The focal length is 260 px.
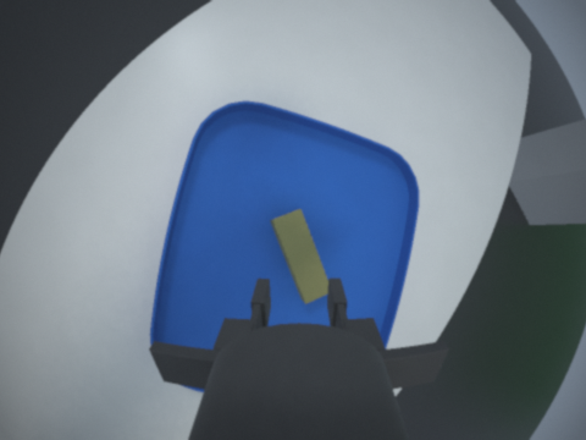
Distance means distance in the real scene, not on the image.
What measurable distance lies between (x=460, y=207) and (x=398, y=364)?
294 mm

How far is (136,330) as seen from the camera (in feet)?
0.68

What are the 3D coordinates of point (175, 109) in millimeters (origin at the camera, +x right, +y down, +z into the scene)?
(-115, -108, 222)

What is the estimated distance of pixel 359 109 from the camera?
26.7cm

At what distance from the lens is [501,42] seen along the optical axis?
372mm

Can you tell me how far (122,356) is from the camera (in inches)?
7.91

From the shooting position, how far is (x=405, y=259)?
0.26m

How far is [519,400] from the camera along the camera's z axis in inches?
52.06

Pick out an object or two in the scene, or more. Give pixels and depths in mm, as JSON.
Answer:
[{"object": "tray", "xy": [267, 182], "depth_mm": 238}, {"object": "block", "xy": [300, 256], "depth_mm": 226}]

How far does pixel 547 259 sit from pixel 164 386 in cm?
244.0

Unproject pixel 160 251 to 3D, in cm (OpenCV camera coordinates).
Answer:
(-12.1, 2.8, 21.7)

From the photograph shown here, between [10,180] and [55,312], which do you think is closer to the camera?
[55,312]

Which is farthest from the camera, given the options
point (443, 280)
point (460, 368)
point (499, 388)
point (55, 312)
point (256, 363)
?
point (499, 388)

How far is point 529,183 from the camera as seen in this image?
3.491 ft

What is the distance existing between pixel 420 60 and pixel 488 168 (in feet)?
0.63

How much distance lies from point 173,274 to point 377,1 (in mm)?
454

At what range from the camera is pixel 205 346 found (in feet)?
0.72

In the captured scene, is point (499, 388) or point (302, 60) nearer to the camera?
point (302, 60)
